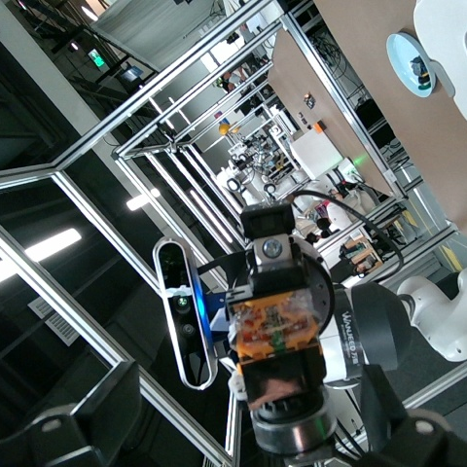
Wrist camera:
range to the switch at (273, 330) from gripper tips ... 1.1 inches
